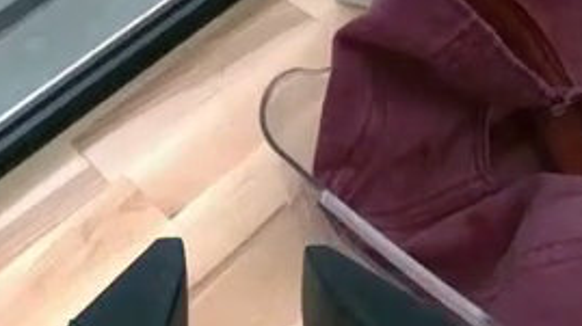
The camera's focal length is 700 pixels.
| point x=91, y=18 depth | 72 in |
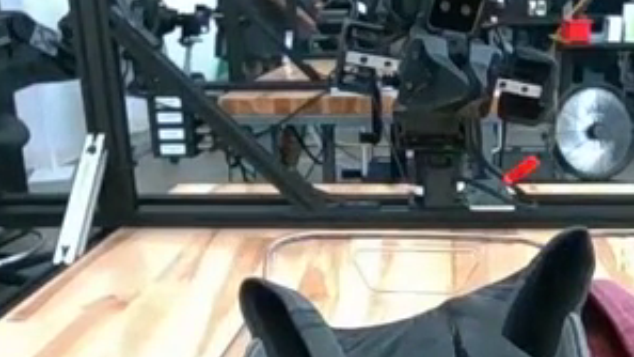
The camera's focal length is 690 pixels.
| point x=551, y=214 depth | 29 in |
